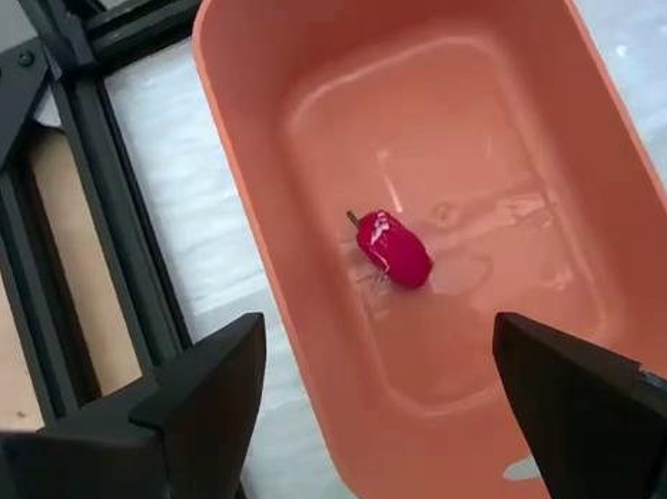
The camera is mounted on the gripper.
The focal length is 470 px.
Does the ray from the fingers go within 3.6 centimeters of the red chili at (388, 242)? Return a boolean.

True

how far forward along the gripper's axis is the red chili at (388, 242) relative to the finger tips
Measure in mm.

Around 105 millimeters

